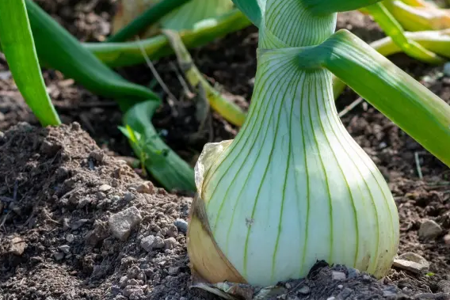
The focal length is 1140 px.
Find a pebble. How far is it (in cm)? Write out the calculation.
Location: (412, 263)
Edge pixels: (394, 260), (429, 267)
Size in pixels = √((429 - 394)² + (267 - 260)²) = 36 px
Physical size ≈ 1.8 cm
Depth = focal length · physical size / size in pixels = 1140 · 1.8 / 36 = 57.0 cm
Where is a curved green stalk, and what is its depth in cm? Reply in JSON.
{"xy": [173, 1], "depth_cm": 75.0}
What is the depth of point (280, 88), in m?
0.527
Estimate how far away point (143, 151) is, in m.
0.663
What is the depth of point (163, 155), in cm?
66.2
